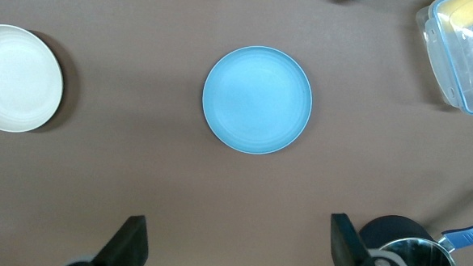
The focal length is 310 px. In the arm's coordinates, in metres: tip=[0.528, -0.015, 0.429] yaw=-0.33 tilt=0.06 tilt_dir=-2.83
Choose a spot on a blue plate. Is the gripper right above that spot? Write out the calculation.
Blue plate: at (257, 99)
Where the gripper would land: (264, 101)
Offset right in the picture ~ -0.012 m
Offset up in the picture ~ 0.004 m
Picture right, in the arm's axes = (cos(yaw), sin(yaw)) = (cos(-0.33), sin(-0.33)) = (0.946, -0.324)
Picture up, in the arm's axes = (-sin(yaw), cos(yaw)) = (0.324, 0.946)
Move = offset right * picture right + offset up * picture up = -0.012 * (0.946, -0.324) + 0.004 * (0.324, 0.946) = (-0.010, 0.008) m
Target = tip + move = (0.528, -0.015) + (-0.010, 0.008) = (0.518, -0.007) m
Length of the move = sqrt((-0.010)**2 + 0.008**2) = 0.013 m
Lined up (within 0.02 m)? 0.013 < 0.02, so yes
